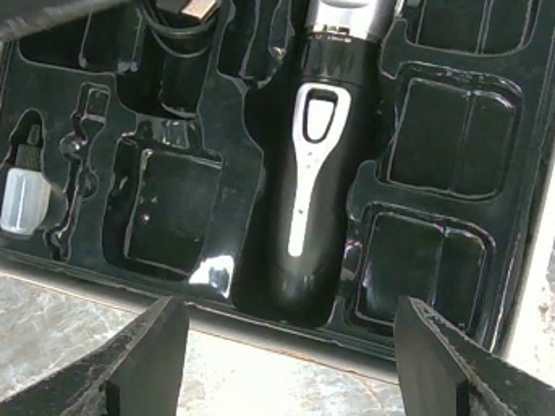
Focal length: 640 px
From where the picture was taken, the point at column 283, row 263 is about 11 inches away.
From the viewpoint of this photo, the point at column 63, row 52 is 13 inches away.
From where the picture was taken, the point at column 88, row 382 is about 4 inches away.
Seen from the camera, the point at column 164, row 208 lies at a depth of 12 inches.
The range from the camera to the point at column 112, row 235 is 12 inches.
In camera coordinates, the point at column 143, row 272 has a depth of 11 inches.
